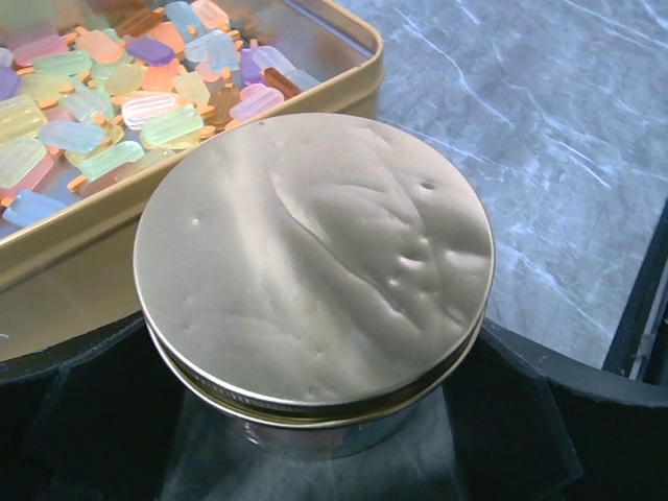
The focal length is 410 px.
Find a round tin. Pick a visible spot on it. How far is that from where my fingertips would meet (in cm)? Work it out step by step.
Where the fingertips would meet: at (316, 301), depth ≈ 14.9 cm
Round tin: at (314, 249), depth ≈ 8.8 cm
Forward = object depth - fingertip depth = 8.8 - 14.9 = -6.1 cm
Right of the fingertips ≈ 0.2 cm
Down from the fingertips ≈ -1.8 cm
Total distance = √(forward² + right² + down²) = √((-6.1)² + 0.2² + (-1.8)²) = 6.4 cm
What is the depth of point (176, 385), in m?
0.12
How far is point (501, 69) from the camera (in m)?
0.24
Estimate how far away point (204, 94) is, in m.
0.21
